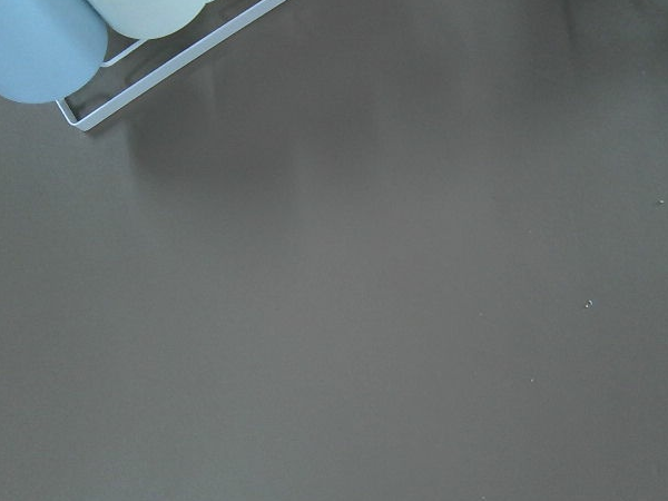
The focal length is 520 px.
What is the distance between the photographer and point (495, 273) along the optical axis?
0.350 metres

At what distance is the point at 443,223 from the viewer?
35.5 cm

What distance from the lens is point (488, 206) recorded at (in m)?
0.353

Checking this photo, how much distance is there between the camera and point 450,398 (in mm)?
348

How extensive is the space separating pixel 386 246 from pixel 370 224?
0.063 feet

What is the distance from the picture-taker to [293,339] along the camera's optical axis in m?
0.358

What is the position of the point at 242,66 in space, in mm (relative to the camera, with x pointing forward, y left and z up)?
(372, 66, 133)

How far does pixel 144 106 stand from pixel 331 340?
0.216 meters

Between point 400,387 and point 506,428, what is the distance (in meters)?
0.074

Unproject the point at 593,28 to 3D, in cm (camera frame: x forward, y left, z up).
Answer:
(35.5, -17.9, 15.3)

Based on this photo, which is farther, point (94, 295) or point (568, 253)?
point (94, 295)

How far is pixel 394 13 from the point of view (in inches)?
14.42

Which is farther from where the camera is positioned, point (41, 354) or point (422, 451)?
point (41, 354)

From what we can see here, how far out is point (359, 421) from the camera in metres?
0.351

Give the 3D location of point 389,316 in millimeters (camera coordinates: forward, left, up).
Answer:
(354, -38, -45)

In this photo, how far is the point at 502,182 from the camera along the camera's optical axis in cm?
35.4

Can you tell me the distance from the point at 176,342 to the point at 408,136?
0.711 feet

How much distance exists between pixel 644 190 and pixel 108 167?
14.68 inches

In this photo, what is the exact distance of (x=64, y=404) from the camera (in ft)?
1.203

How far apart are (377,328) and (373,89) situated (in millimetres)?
167
